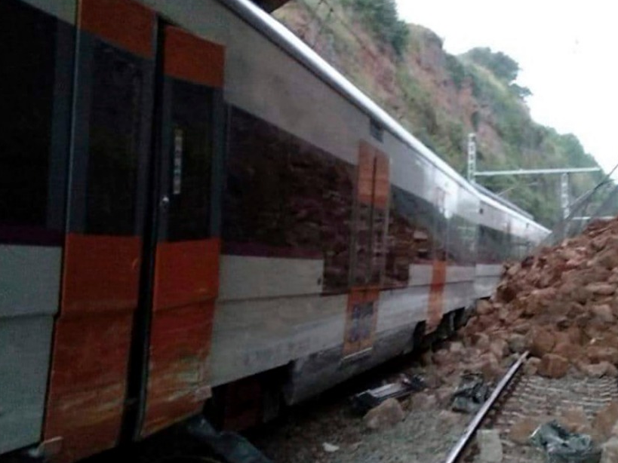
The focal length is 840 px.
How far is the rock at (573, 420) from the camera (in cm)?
800.8
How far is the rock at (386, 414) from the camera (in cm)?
805.5
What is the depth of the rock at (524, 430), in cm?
759.0
